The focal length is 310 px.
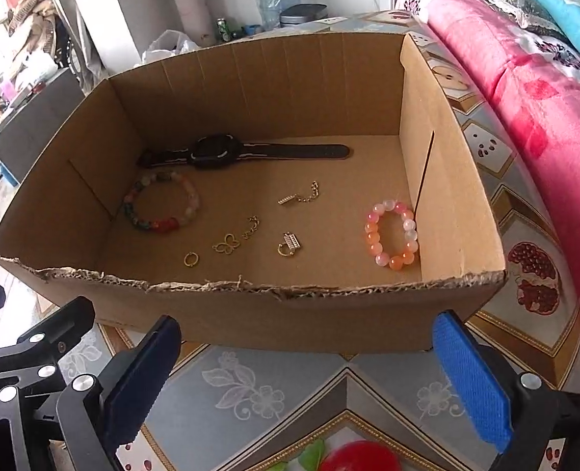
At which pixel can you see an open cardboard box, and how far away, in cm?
[256, 306], 11.7 cm

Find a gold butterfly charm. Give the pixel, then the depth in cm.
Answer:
(227,245), 25.0 cm

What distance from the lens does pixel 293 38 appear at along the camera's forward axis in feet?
0.74

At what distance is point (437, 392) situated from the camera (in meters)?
0.16

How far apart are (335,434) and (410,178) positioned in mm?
204

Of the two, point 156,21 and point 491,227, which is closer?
point 491,227

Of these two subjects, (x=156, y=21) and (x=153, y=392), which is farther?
(x=156, y=21)

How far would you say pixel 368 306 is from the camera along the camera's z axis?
109 millimetres

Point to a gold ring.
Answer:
[192, 258]

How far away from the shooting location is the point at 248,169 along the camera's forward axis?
29.6 cm

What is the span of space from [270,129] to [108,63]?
1.85 m

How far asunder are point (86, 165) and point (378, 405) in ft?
1.02

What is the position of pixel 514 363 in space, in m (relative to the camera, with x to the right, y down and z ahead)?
(0.149, 0.087, 0.157)

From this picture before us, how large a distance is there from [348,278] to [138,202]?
8.75 inches

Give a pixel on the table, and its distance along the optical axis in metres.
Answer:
[309,404], 0.176 metres

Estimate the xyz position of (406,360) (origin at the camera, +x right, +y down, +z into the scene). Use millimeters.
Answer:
(74, 81, 180)

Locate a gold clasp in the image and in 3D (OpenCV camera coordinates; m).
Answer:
[290,245], at (0.001, 0.007, 0.239)

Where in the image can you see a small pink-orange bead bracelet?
[391,231]

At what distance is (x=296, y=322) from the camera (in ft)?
0.44

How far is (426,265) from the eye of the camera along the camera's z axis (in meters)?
0.19

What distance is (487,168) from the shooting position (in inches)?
9.74

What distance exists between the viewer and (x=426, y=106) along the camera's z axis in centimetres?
17.5

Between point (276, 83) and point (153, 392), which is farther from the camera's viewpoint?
point (276, 83)
